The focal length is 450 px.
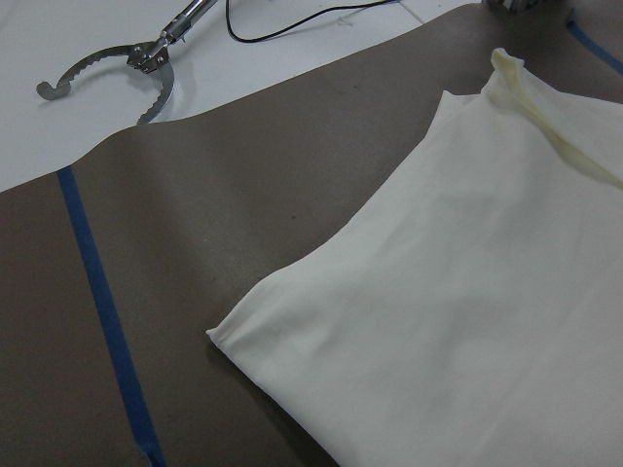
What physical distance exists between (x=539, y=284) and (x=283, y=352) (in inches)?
5.73

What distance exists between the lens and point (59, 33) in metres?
0.567

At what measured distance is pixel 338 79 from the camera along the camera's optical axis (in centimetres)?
34.8

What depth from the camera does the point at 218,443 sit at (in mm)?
217

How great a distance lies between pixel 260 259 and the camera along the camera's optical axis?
0.269m

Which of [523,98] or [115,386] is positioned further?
[523,98]

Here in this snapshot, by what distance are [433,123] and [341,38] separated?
276 millimetres

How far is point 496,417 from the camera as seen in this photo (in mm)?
215

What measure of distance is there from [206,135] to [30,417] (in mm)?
201

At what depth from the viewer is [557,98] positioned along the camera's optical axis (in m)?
0.326

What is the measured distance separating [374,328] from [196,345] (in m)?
0.096

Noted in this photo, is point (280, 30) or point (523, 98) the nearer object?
point (523, 98)

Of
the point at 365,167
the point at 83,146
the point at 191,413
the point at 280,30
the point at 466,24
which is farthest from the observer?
the point at 280,30

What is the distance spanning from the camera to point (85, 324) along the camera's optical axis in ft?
0.826

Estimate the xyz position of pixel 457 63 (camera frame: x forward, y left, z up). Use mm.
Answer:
(351, -113, 134)

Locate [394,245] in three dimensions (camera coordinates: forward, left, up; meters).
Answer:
(0.268, -0.049, -0.006)

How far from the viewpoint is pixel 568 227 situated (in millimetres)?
269

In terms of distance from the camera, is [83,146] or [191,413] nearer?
[191,413]

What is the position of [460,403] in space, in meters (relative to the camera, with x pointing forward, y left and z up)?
(0.220, -0.072, -0.081)

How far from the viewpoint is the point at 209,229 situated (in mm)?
281

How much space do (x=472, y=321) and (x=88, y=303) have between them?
0.702 feet

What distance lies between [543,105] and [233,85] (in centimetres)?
32.3

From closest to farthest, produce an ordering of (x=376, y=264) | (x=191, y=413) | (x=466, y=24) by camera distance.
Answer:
1. (x=191, y=413)
2. (x=376, y=264)
3. (x=466, y=24)
